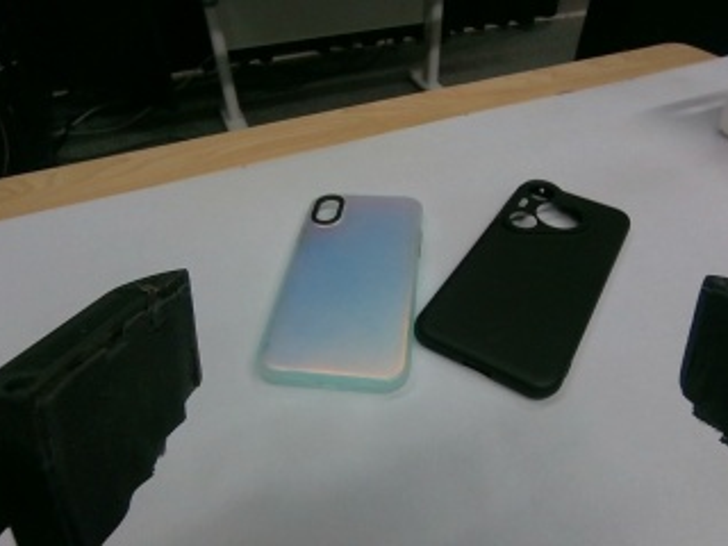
Edge to edge, the black phone case seen at (x=506, y=315) spans 0.074 meters.
The frosted phone case seen at (x=337, y=328) has a width of 0.071 meters.
Along the camera's viewing axis, the frosted phone case seen at (x=337, y=328) is 0.251 meters out.
From where the picture was taken, the black phone case seen at (x=506, y=315) is about 0.258 meters away.
